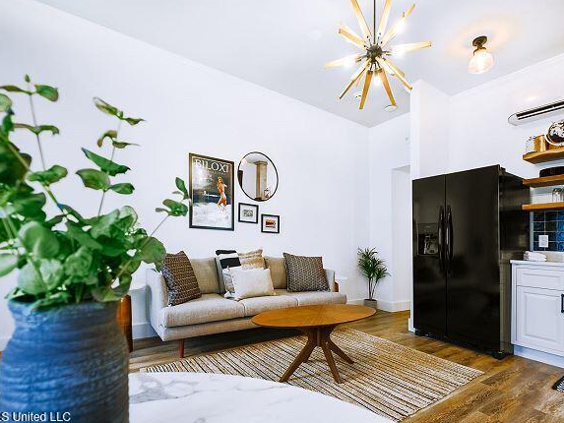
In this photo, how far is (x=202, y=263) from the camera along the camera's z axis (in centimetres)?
370

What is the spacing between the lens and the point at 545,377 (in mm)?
2538

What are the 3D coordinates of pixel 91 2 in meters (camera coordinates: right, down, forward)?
(-1.78, -1.96, 3.00)

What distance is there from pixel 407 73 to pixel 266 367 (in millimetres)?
3744

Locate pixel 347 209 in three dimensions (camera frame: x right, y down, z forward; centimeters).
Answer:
(114, -4, 533)

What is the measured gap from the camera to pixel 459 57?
11.5 feet

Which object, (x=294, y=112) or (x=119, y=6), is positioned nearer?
(x=119, y=6)

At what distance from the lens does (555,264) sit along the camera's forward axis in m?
2.80

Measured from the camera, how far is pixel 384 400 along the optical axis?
2.11m

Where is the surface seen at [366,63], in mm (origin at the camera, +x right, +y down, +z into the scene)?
(721, -1256, 2625)

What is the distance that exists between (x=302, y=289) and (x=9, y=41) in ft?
12.7

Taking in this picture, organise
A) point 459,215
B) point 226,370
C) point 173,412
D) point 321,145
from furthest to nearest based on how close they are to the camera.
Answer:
1. point 321,145
2. point 459,215
3. point 226,370
4. point 173,412

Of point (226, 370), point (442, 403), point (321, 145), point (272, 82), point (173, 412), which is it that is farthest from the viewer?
point (321, 145)

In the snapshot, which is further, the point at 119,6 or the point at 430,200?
the point at 430,200

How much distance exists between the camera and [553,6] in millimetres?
2684

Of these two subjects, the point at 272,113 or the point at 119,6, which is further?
the point at 272,113

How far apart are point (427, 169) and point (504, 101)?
1248mm

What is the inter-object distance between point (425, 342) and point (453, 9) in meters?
3.35

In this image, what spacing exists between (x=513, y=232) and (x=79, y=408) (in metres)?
3.88

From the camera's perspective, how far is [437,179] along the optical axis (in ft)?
11.7

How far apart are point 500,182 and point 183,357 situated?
351 centimetres

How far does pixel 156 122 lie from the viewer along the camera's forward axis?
3.69 meters

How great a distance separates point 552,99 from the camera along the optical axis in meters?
3.40
